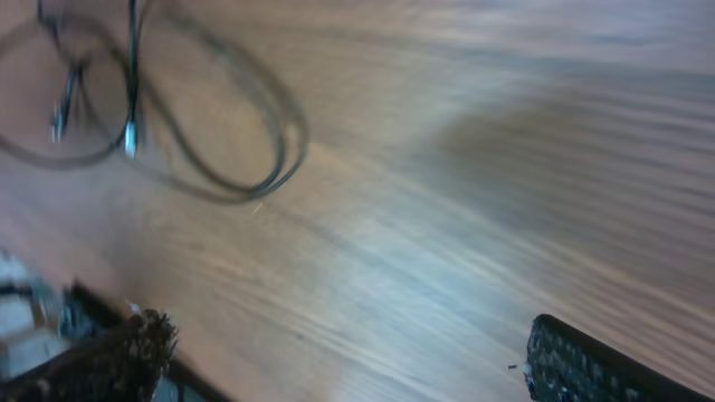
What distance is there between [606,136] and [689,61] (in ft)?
0.15

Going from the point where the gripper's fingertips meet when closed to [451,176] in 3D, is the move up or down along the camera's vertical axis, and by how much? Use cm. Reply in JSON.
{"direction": "up", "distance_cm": 5.0}

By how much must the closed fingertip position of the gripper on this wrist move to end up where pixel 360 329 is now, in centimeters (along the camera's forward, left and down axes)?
(22.8, -0.6, 8.2)

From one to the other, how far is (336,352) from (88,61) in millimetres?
394

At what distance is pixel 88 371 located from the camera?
0.07 meters

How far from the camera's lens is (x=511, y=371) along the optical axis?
10.57 inches

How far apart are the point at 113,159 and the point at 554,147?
1.449ft

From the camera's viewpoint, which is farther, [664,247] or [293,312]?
[293,312]

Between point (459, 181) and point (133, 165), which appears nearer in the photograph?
point (459, 181)

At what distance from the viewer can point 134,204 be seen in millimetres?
420

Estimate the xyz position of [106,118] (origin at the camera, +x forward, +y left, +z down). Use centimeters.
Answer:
(39.5, 27.2, -8.8)

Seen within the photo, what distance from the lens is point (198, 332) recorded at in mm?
440

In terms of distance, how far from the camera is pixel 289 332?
0.36 metres

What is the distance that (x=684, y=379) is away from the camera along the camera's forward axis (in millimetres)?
219

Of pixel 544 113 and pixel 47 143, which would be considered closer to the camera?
pixel 544 113

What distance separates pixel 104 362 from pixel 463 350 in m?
0.26

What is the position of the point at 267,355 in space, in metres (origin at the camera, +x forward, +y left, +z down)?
(0.393, 0.094, 0.170)

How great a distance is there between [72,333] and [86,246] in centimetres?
13.4

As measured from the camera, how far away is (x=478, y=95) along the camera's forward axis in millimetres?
222

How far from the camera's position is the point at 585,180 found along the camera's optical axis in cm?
21.0

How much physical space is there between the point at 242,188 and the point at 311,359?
183mm

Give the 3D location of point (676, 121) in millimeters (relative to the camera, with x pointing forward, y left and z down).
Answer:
(184, -166, -40)

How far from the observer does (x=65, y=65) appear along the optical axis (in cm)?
40.0

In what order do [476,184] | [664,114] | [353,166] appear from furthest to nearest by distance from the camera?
[353,166], [476,184], [664,114]

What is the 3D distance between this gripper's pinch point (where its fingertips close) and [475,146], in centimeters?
17.2

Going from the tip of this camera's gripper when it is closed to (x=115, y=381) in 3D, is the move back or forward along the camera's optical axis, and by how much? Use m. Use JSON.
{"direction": "back", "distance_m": 0.018}

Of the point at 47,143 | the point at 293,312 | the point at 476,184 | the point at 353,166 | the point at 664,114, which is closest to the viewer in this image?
the point at 664,114
